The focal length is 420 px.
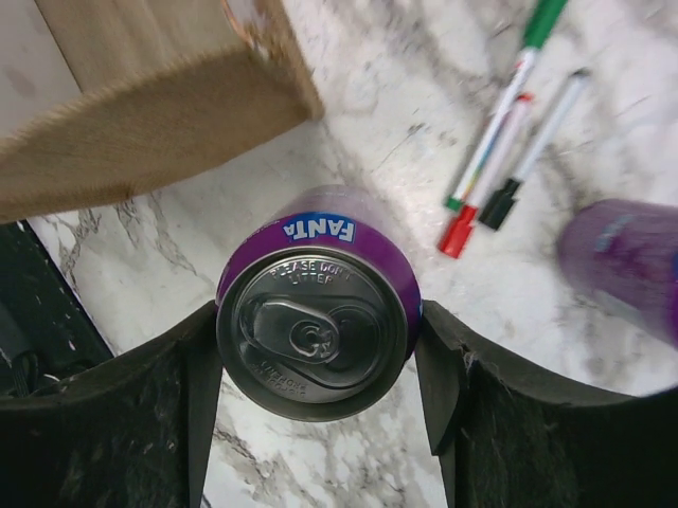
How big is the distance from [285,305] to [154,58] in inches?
7.95

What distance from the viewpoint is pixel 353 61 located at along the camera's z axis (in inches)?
9.57

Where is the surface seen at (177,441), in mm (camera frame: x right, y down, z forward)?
(-37, 42, 94)

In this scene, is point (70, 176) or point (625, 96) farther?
point (625, 96)

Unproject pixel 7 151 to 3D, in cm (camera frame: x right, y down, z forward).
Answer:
(-8.6, -2.7, 10.7)

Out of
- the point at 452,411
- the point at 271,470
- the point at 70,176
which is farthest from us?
the point at 271,470

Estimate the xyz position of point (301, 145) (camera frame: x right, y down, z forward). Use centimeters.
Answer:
(-2.4, -6.7, 25.4)

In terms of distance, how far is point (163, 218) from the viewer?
0.265 metres

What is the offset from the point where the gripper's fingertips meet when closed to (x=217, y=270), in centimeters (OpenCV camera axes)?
(-7.4, -0.9, 12.4)

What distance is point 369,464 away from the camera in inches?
12.20

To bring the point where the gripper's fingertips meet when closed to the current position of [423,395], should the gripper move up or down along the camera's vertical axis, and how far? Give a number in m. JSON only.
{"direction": "down", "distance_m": 0.026}

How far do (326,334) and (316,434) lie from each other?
21.6cm

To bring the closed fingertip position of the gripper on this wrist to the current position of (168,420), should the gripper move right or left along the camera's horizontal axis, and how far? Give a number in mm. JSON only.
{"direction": "left", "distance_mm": 30}

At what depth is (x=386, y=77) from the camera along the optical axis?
0.245m

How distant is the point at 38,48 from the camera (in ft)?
0.732

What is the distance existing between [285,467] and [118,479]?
0.885 ft

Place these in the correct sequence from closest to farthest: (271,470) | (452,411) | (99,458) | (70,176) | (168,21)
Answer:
(99,458), (452,411), (70,176), (168,21), (271,470)

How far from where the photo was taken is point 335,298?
0.382 ft

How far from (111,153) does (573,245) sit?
24.4cm

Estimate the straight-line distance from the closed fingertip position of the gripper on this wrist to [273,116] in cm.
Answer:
10.5

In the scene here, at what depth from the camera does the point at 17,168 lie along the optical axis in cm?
11.8

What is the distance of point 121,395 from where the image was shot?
0.232ft

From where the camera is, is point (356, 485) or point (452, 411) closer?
point (452, 411)

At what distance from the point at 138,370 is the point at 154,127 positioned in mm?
89

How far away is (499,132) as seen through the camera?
246 millimetres

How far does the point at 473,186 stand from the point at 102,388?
0.750 feet

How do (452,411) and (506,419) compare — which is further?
(452,411)
